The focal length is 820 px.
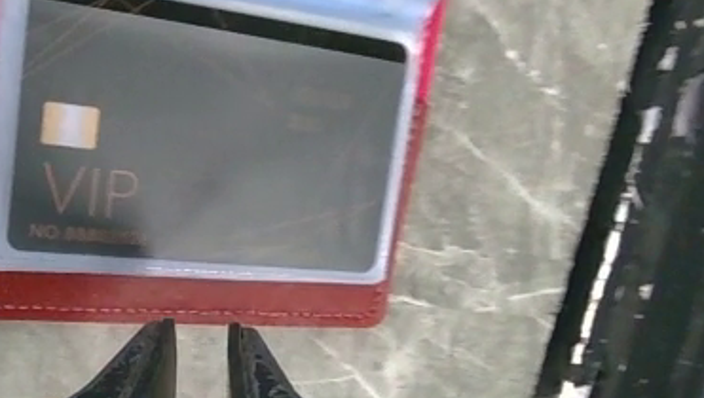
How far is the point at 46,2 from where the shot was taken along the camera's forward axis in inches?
6.05

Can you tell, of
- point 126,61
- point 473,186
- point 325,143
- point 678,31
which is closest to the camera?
point 126,61

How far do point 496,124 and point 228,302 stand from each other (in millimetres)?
85

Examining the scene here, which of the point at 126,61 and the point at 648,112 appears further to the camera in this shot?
the point at 648,112

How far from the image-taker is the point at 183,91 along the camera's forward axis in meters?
0.169

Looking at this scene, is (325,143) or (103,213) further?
(325,143)

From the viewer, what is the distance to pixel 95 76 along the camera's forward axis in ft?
0.525

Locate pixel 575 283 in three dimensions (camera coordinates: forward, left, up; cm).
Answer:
(24.6, -6.3, -2.5)

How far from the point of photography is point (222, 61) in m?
0.172

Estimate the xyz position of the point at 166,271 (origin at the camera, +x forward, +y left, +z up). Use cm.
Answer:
(17.6, 4.1, -1.6)

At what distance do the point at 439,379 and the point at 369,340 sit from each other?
0.028 meters

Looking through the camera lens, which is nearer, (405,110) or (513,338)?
(405,110)

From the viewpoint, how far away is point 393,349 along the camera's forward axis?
221mm

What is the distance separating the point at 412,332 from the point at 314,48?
83 mm

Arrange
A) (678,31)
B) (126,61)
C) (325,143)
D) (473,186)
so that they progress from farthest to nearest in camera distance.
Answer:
1. (678,31)
2. (473,186)
3. (325,143)
4. (126,61)

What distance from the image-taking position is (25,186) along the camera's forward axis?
157mm

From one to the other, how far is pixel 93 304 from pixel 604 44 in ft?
0.490

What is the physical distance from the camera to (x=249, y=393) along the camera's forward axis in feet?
0.342

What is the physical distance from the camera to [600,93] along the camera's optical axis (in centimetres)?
23.4

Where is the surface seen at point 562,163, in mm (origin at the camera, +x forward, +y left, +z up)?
(233, -56, 9)

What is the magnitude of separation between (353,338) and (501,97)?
2.86 inches

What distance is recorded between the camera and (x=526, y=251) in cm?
23.5
